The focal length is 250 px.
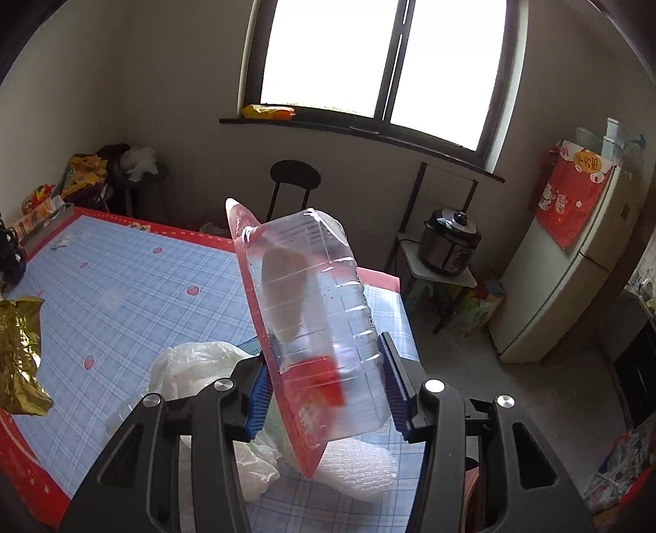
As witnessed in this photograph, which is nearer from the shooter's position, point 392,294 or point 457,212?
point 392,294

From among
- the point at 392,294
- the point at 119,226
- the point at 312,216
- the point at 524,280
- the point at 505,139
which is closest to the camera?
the point at 312,216

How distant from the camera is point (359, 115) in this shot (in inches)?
44.18

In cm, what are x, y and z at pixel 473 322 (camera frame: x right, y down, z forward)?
(89.6, 30.1, 133.7)

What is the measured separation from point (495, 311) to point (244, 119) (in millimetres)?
1866

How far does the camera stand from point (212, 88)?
906mm

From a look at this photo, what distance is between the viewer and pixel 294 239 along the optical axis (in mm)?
109

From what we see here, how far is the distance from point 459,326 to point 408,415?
156.9 centimetres

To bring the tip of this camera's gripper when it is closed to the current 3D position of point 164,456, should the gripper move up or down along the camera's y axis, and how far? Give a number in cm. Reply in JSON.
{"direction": "down", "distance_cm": 1.6}

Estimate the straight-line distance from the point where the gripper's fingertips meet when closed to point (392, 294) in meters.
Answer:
0.40

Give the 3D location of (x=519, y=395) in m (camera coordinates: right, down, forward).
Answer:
(1.180, 0.751, 1.070)

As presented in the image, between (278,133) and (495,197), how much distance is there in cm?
126.7

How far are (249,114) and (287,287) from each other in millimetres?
1241

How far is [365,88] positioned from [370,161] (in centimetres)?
41.5

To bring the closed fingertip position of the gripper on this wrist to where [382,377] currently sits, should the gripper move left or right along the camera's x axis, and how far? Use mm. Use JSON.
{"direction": "right", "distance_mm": 22}

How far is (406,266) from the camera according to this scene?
1.23 m

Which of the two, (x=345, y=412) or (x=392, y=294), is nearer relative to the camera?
(x=345, y=412)

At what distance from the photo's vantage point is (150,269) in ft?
1.47

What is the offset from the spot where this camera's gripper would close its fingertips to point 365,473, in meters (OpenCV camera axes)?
(0.039, 0.169, 0.067)

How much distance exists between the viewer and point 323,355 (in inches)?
3.75

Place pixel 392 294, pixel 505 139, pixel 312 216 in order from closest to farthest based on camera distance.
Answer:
pixel 312 216 → pixel 392 294 → pixel 505 139

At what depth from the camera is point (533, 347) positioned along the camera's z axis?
3.727ft

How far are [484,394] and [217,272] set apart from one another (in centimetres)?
142.3

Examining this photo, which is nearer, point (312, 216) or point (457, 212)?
point (312, 216)

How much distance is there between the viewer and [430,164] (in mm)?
1150

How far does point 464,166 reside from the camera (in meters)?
1.13

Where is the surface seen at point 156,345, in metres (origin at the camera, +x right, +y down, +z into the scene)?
(-0.271, 0.115, 0.325)
